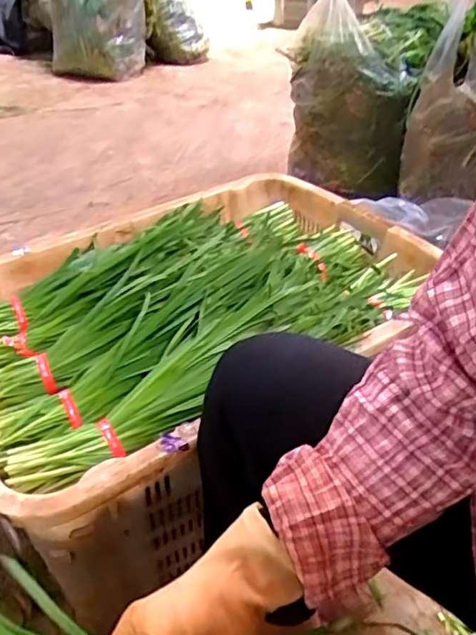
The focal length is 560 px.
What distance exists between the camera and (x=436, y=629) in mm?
732

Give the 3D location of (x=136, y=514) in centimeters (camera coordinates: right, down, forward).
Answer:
(-10.8, 21.1, 59.6)

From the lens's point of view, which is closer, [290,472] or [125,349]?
[290,472]

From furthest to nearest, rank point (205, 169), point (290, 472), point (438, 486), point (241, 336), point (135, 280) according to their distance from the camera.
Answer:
point (205, 169) → point (135, 280) → point (241, 336) → point (290, 472) → point (438, 486)

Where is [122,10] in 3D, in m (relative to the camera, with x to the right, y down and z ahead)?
(-0.521, -1.385, 2.486)

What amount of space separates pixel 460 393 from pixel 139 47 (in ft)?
8.94

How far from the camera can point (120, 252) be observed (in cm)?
78.8

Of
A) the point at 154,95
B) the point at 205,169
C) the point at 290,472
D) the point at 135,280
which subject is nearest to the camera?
the point at 290,472

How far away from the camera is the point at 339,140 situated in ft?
4.38

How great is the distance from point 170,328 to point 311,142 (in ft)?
2.86

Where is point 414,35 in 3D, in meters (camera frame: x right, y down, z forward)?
(0.414, -0.661, 1.303)

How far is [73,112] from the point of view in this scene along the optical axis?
2244mm

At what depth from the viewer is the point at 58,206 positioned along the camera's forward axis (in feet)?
5.53

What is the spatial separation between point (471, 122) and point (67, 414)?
90.7cm

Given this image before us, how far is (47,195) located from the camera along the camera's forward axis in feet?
5.68

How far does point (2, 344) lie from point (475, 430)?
59.0 cm

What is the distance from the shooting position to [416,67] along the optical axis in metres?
1.28

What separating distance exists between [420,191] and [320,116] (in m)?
0.32

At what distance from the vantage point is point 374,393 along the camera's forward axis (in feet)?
1.31

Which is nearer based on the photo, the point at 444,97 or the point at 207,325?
the point at 207,325

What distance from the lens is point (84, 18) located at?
254.3 cm

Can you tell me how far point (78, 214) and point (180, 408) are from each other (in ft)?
4.05

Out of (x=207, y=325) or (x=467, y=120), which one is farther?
(x=467, y=120)
